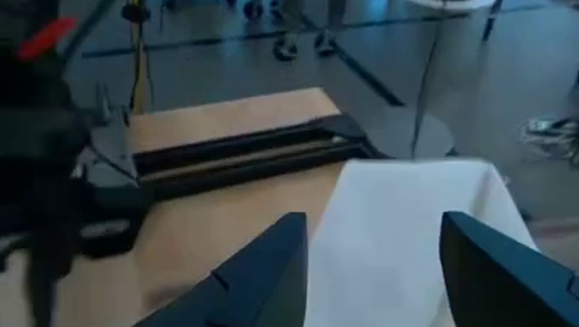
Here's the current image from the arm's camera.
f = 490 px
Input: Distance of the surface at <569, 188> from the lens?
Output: Maybe 1.67 metres.
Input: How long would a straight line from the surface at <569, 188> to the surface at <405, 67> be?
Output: About 0.97 metres.
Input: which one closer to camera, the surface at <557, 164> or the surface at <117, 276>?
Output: The surface at <117, 276> is closest.
